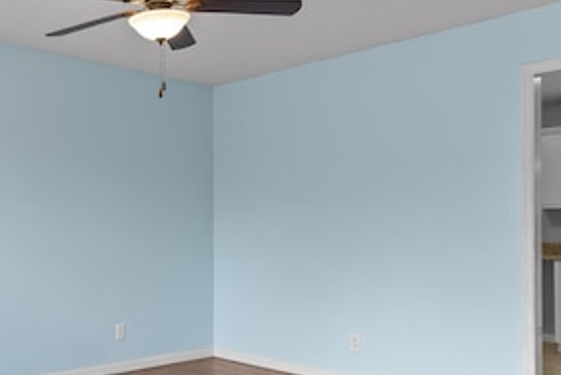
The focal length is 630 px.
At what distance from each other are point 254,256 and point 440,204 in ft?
5.49

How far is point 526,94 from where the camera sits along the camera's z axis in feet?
14.2

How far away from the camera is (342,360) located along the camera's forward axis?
196 inches

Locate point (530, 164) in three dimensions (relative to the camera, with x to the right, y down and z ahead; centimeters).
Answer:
(145, -12, 427)

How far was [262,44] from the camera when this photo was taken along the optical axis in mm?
4706

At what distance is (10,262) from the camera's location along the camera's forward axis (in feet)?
14.0

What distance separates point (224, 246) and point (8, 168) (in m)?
2.21

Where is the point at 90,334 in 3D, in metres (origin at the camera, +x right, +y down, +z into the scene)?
(-1.51, 1.17, 4.79)

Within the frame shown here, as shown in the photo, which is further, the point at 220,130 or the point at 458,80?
the point at 220,130

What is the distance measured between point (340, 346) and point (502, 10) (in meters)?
2.53

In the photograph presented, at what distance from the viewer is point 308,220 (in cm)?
529

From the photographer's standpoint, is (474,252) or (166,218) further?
(166,218)

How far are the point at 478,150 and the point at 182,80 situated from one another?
8.35 ft

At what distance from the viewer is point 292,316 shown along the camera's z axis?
530 cm

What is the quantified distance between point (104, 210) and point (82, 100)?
90cm

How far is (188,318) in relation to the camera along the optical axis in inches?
221

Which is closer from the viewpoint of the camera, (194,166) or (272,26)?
(272,26)

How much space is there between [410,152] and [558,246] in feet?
10.7

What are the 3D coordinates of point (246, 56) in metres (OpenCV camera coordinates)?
(-0.29, -1.00, 5.00)

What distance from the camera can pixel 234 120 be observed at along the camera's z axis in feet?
19.2

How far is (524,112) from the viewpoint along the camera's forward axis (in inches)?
170
